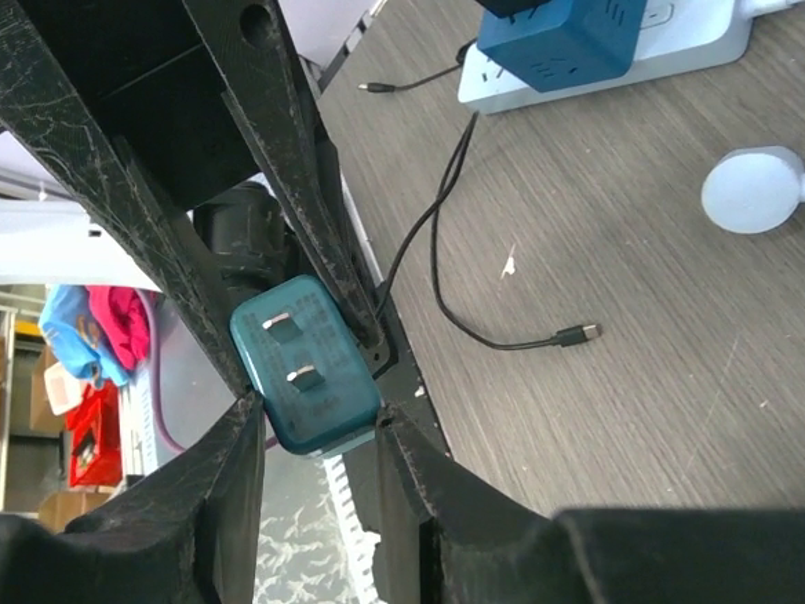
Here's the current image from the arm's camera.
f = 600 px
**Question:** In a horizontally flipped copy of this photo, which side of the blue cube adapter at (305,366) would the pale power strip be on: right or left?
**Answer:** left

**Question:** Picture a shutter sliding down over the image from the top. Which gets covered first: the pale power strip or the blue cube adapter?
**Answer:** the pale power strip

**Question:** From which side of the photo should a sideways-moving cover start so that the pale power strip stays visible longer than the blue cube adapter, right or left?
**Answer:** left

